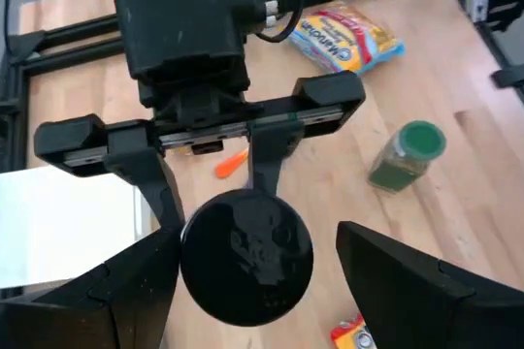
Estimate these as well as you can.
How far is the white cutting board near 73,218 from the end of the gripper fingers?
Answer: About 33.1 centimeters straight-line.
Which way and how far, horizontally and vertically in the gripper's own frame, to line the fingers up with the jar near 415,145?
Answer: Move 17.9 centimeters right and 2.2 centimeters down.
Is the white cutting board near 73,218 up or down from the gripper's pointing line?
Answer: Move the gripper down.
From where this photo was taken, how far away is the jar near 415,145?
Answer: 31.5 centimeters from the camera.
